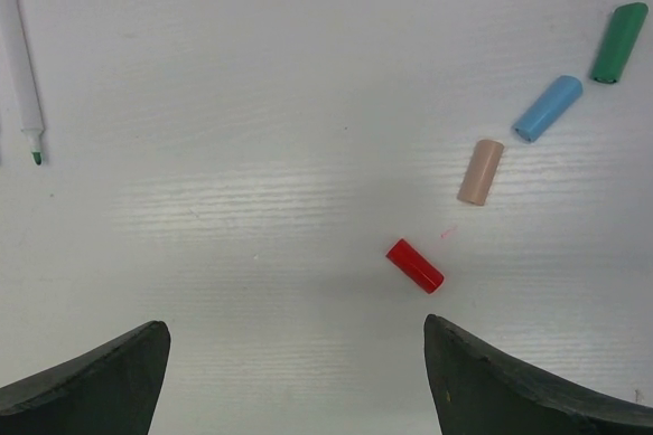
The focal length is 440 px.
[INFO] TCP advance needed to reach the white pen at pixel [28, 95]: 0.169 m
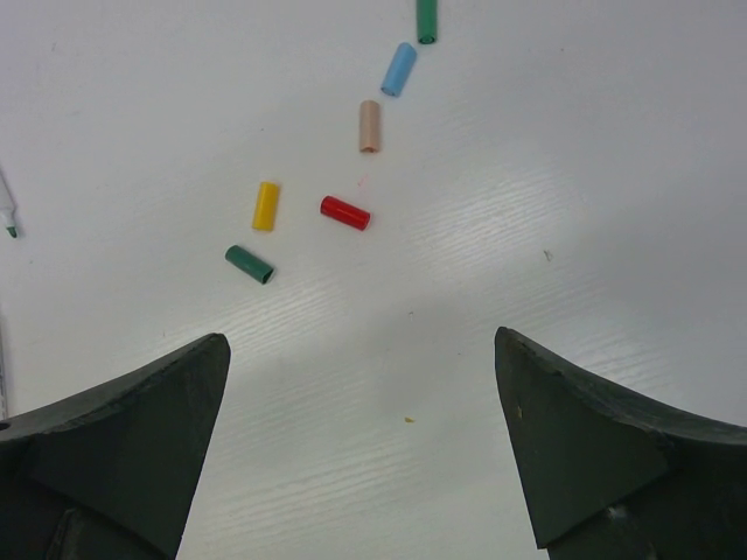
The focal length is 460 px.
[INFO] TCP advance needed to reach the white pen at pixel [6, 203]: 0.165 m
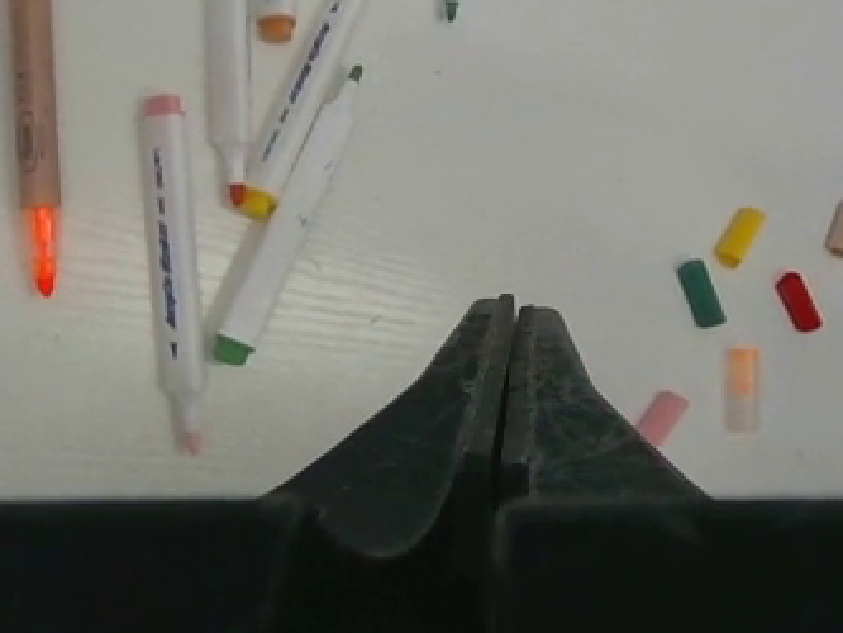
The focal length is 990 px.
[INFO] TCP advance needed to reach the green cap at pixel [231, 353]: 0.083 m
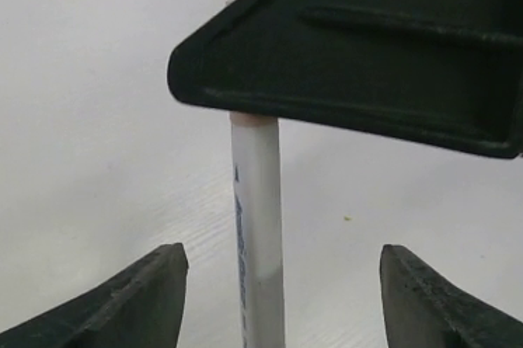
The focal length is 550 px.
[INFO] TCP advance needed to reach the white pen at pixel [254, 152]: 0.010 m
